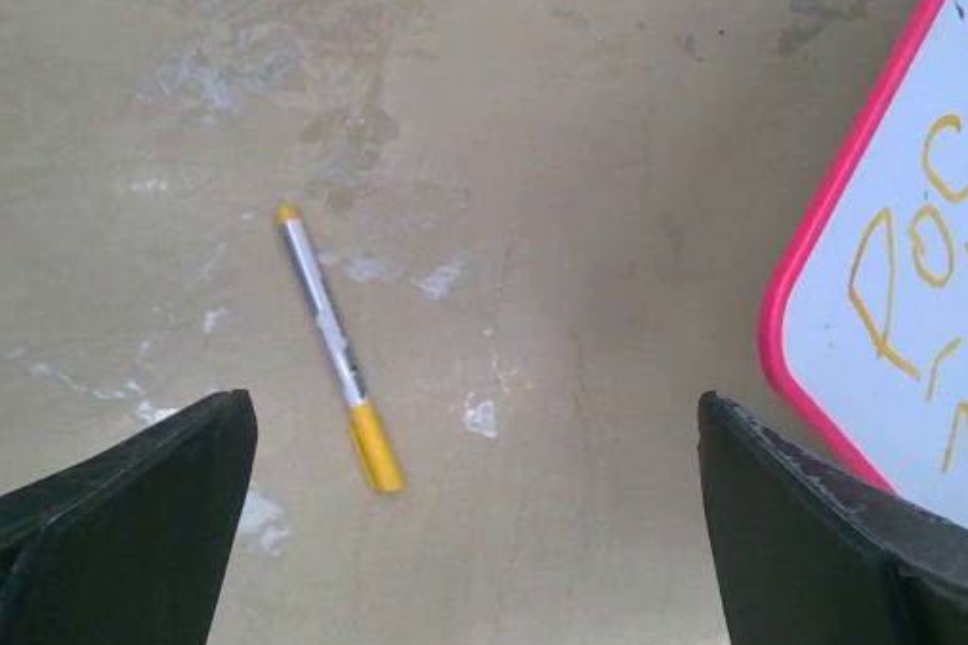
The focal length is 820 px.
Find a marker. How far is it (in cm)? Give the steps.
Location: (375, 455)
Opposite edges: (279, 208), (390, 491)
Span in pixels = √((390 - 279)² + (491 - 208)²) = 304 px
True span ≈ 14.2 cm
Distance from the camera = focal length · true span / span in pixels = 820 · 14.2 / 304 = 38.3 cm
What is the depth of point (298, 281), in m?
0.39
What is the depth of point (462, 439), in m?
0.39
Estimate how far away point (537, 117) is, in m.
0.43
